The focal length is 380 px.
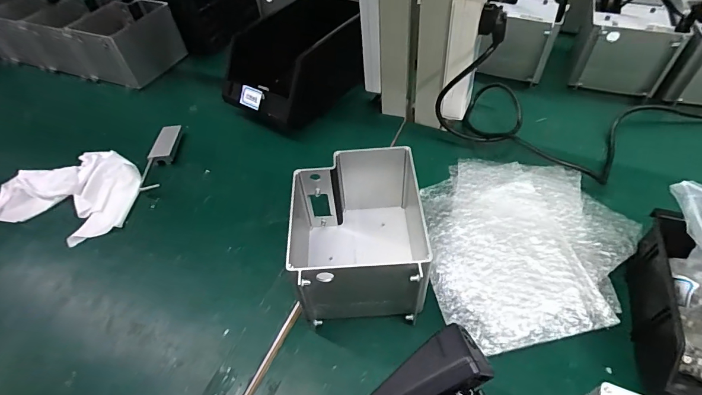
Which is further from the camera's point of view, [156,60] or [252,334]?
[156,60]

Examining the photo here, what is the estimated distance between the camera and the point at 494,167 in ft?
1.685

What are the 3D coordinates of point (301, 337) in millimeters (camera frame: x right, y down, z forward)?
(-52, 146, 396)

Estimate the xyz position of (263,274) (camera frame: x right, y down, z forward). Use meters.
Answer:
(-0.103, 0.091, 0.446)

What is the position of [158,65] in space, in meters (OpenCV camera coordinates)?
(-0.384, -0.263, 0.757)

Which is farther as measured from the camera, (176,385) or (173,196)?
(173,196)

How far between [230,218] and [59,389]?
0.243 meters

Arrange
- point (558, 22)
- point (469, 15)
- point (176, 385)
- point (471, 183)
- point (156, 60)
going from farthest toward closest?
1. point (156, 60)
2. point (558, 22)
3. point (471, 183)
4. point (469, 15)
5. point (176, 385)

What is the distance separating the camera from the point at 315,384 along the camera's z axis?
0.367m

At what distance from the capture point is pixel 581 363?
1.200 ft

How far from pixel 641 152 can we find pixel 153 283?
2.201 feet

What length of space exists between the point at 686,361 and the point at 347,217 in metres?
0.358

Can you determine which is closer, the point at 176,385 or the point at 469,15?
the point at 176,385

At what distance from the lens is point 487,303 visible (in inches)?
15.40

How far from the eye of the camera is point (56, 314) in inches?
16.99

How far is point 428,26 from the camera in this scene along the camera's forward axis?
48.4cm

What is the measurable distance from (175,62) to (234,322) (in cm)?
60.2

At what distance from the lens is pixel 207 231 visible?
491 millimetres

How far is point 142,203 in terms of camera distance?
1.744ft

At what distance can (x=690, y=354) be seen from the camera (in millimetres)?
339

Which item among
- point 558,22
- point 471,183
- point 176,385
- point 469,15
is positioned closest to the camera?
point 176,385

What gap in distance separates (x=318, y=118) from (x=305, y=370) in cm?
36.9

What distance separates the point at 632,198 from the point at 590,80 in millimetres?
234
